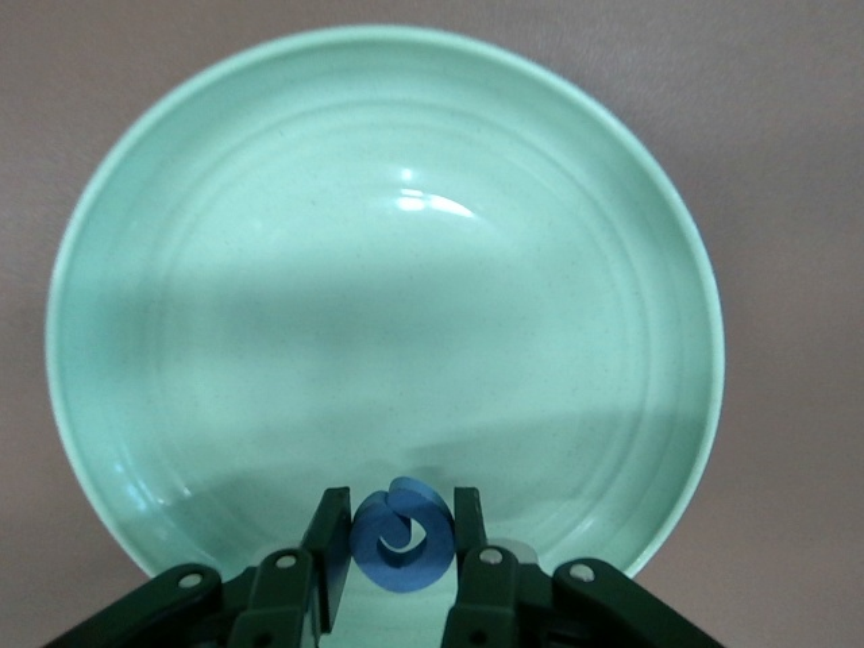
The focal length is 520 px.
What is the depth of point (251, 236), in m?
0.163
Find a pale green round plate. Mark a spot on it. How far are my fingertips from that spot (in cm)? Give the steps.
Where the fingertips would meet: at (400, 516), depth ≈ 16.4 cm
Pale green round plate: at (375, 255), depth ≈ 16.4 cm
Ahead = object depth − fingertip depth = 16.4 − 16.4 = 0.0 cm
Right of the fingertips ≈ -0.8 cm
Down from the fingertips ≈ -8.2 cm
Distance = √(ahead² + right² + down²) = √(0.0² + (-0.8)² + (-8.2)²) = 8.2 cm
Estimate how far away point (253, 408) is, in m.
0.176
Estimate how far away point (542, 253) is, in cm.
16.2
